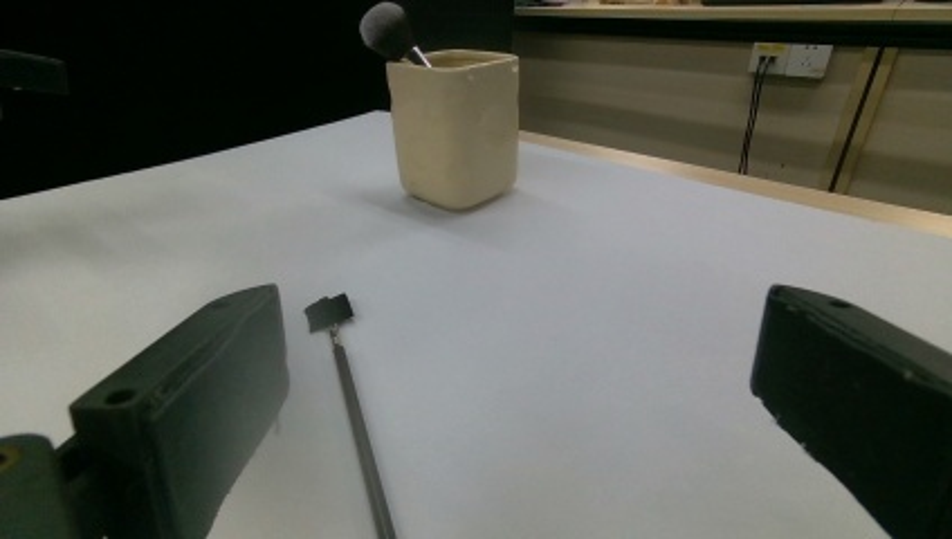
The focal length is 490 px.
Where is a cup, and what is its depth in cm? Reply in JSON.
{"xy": [454, 97], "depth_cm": 33.6}
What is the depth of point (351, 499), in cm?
17.6
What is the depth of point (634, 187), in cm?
41.7
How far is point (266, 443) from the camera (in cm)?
19.9
